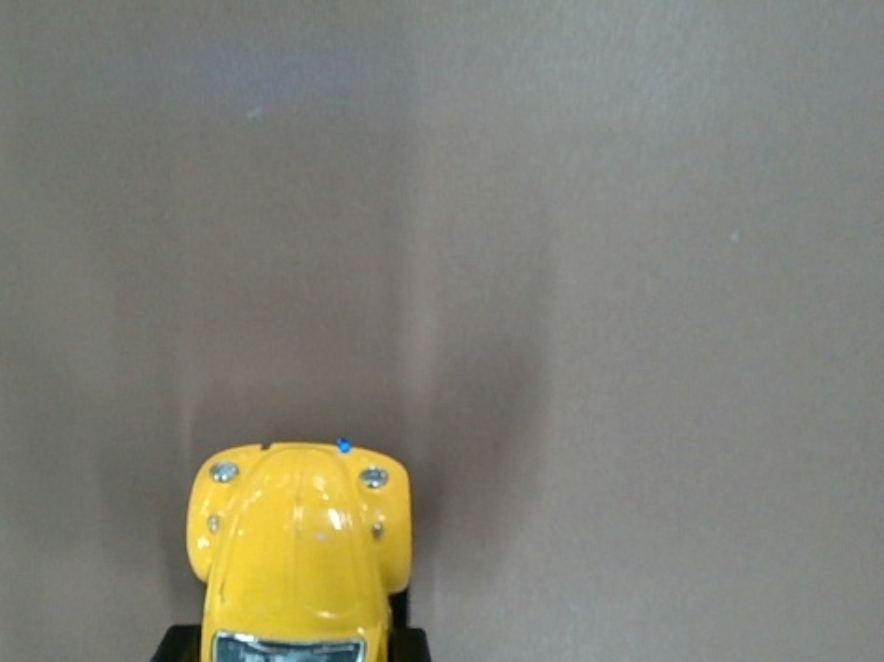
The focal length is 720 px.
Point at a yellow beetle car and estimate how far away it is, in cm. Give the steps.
Pixel: (295, 524)
Opposite edges: (201, 648), (386, 643)
Size in pixels = √((386 − 201)² + (648 − 643)²) = 185 px
Physical size ≈ 3.6 cm
Distance from the camera = focal length × physical size / size in pixels = 720 × 3.6 / 185 = 14.0 cm
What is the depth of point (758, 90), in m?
0.14
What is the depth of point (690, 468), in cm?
15.3
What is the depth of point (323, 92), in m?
0.15
